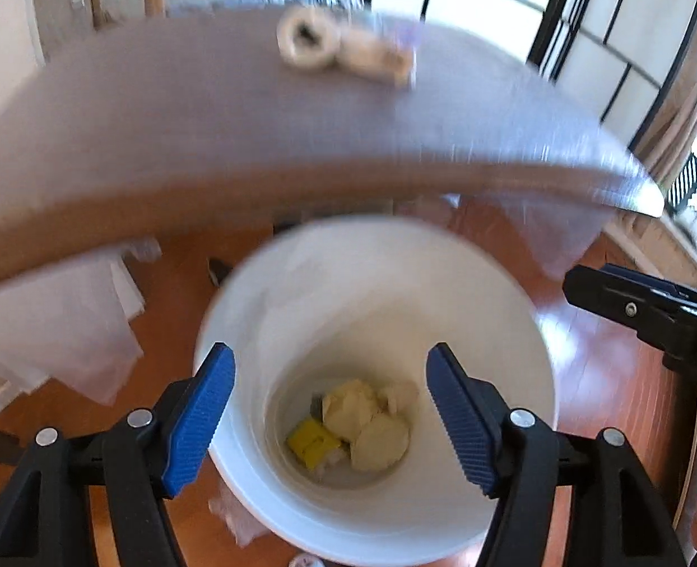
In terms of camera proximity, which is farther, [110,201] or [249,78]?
[249,78]

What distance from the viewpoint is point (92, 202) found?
0.443 ft

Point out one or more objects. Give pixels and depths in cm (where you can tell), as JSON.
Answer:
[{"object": "tape roll", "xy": [305, 39], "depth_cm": 22.0}, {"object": "white bin", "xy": [444, 499]}, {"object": "table", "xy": [220, 126], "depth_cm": 18.0}]

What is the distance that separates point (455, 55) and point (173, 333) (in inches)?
39.03

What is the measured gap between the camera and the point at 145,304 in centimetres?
96.0

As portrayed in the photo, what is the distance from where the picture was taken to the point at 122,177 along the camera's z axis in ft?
0.482

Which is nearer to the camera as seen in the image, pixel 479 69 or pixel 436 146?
pixel 436 146

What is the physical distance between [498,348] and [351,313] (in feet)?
0.489

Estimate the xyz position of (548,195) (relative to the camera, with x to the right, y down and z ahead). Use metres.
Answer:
(0.140, -0.059, 0.206)

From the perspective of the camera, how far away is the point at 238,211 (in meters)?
0.149

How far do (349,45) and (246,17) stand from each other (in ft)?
0.714

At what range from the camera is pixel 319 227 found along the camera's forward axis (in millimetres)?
284

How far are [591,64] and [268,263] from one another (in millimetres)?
1945

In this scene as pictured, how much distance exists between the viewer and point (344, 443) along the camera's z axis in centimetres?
40.0

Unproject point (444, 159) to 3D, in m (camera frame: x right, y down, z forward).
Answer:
(0.060, -0.076, 0.197)

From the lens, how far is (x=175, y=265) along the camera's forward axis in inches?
41.60

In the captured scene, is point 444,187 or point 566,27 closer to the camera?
point 444,187

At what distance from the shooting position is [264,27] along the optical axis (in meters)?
0.302
